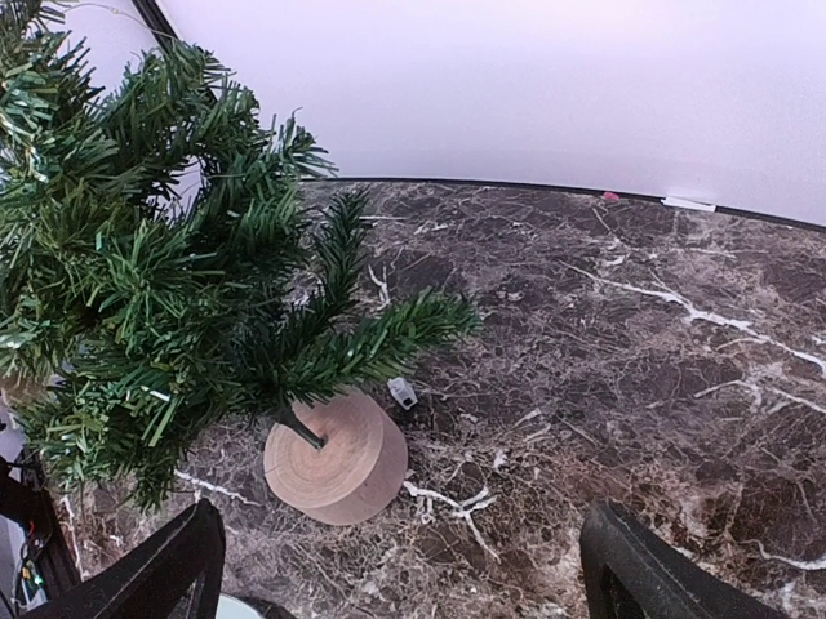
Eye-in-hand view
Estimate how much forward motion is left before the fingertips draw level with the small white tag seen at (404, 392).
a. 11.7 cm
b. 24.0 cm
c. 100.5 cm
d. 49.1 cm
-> b.
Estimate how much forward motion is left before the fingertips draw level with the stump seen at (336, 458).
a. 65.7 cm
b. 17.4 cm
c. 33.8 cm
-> b.
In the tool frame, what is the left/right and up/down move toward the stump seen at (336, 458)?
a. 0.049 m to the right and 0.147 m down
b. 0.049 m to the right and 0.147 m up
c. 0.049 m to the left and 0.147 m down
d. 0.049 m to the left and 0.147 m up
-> c.
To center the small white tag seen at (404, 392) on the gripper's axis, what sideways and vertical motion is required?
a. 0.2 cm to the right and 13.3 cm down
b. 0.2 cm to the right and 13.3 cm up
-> a.
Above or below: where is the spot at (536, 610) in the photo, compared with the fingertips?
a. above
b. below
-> b.
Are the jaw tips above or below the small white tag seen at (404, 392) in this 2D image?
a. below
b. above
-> a.
